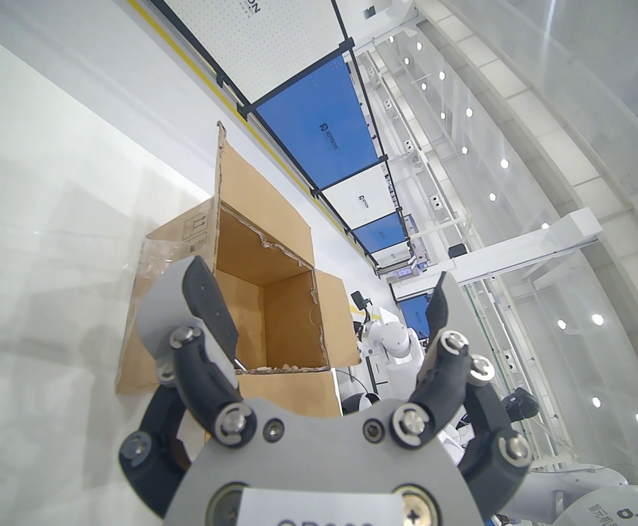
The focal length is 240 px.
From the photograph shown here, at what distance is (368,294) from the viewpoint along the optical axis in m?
4.402

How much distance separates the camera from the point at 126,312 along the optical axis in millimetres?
323

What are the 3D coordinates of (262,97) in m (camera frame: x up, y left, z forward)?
(1.510, 0.565, 2.115)

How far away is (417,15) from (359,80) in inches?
193.91

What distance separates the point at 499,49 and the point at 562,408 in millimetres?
7262

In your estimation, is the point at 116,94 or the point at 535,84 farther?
the point at 535,84

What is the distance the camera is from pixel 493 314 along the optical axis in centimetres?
587.4

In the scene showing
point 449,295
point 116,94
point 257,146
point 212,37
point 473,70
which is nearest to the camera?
point 449,295

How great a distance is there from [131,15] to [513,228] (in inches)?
259.26

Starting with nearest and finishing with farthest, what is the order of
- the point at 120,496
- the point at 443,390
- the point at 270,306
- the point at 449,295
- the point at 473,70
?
the point at 443,390
the point at 449,295
the point at 120,496
the point at 270,306
the point at 473,70

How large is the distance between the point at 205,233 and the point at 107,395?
23.1cm

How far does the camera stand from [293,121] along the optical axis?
93.58 inches

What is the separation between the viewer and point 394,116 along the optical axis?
599.8 cm

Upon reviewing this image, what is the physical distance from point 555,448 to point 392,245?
5626mm

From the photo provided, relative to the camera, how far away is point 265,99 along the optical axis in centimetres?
212.6

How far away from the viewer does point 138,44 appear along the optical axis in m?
1.274

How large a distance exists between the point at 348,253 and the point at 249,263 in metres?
3.633

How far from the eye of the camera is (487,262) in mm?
4583

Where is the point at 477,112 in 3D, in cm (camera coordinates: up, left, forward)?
(322.4, -325.4, 488.0)

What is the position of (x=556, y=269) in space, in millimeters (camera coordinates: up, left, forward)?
(-132, -4639, 4511)

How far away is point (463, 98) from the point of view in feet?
16.639

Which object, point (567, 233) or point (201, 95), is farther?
point (567, 233)

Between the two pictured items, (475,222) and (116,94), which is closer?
(116,94)
